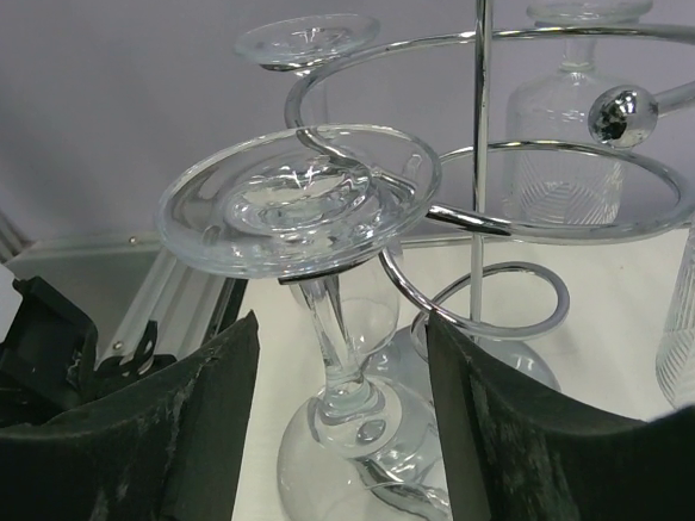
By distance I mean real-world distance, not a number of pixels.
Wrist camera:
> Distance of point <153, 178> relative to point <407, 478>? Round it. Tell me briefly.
Looks like 0.40 m.
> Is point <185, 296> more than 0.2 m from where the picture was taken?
Yes.
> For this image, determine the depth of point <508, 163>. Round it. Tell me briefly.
0.29 m, roughly.
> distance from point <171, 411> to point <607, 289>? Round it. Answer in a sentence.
It's about 0.39 m.
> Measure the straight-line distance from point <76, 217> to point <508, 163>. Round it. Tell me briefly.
About 0.49 m, straight-line.
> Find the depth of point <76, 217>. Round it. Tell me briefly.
Maybe 0.55 m.
